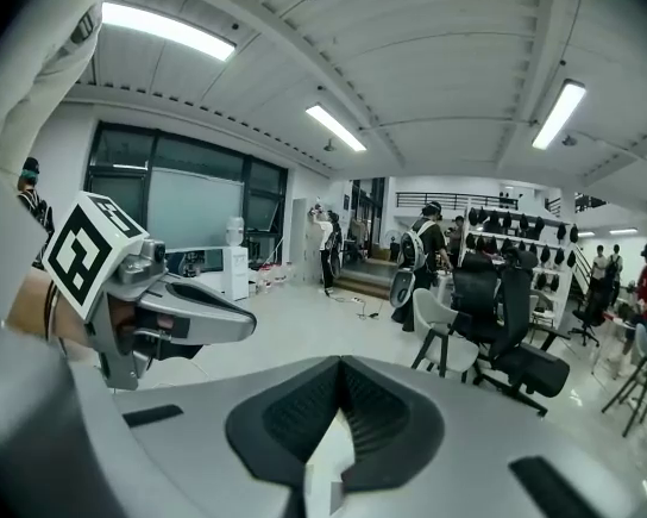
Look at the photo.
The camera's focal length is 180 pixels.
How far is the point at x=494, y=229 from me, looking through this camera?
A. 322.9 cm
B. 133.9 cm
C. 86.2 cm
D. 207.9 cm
D. 207.9 cm
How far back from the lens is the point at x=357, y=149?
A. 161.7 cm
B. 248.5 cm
B. 248.5 cm
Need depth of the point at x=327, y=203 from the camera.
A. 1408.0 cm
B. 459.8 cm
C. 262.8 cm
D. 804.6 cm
B. 459.8 cm
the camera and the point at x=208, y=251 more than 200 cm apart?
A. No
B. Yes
B. Yes
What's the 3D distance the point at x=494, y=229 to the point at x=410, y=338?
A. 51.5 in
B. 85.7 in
B. 85.7 in
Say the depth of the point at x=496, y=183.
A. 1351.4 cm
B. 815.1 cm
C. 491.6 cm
C. 491.6 cm
